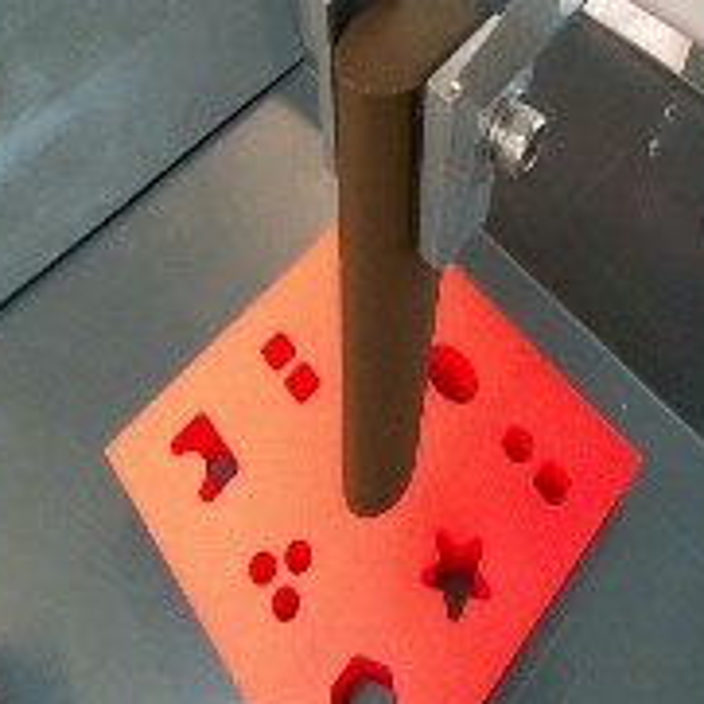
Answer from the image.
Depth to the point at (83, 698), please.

370 millimeters

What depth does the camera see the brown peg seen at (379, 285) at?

146 millimeters

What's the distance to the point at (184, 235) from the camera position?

503 millimeters

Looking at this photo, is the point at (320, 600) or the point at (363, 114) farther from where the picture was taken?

the point at (320, 600)

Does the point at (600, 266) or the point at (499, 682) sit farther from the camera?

the point at (600, 266)

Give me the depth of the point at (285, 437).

372 millimeters

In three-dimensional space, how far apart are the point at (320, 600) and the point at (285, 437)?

77 millimeters

